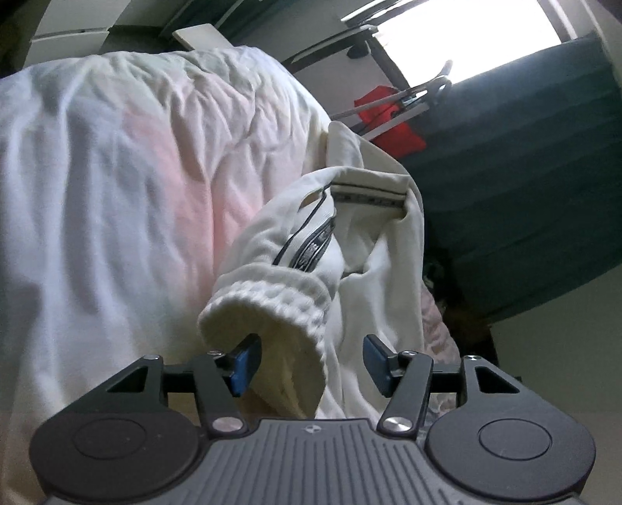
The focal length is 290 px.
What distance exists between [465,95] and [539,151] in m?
0.599

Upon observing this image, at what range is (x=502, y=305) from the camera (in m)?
1.917

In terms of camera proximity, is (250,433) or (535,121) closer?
(250,433)

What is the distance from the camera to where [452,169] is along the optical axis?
1.512m

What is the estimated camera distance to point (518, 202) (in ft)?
4.933

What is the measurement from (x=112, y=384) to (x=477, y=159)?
184.6cm

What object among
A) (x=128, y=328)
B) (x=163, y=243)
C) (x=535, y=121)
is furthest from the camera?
(x=535, y=121)

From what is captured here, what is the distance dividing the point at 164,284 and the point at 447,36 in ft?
6.422

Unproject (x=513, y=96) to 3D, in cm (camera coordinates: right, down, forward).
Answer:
(115.3, -100.0, 116.1)

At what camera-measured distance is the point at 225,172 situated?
0.304m

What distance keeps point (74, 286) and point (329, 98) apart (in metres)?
1.683

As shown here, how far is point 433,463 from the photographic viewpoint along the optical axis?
0.046 metres

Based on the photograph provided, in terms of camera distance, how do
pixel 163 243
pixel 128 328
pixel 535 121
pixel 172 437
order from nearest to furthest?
pixel 172 437, pixel 128 328, pixel 163 243, pixel 535 121

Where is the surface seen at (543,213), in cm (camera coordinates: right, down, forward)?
(154.2, -37.4, 147.9)

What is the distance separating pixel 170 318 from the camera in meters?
0.192

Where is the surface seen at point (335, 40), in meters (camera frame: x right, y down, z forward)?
(0.076, -0.786, 0.775)

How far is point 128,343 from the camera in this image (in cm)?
15.5

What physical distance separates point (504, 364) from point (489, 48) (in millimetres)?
2121

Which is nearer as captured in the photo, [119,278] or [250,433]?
[250,433]

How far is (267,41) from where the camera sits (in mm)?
1337

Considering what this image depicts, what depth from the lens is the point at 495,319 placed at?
2001 mm

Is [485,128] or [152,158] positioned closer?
[152,158]

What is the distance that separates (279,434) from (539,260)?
7.530 feet
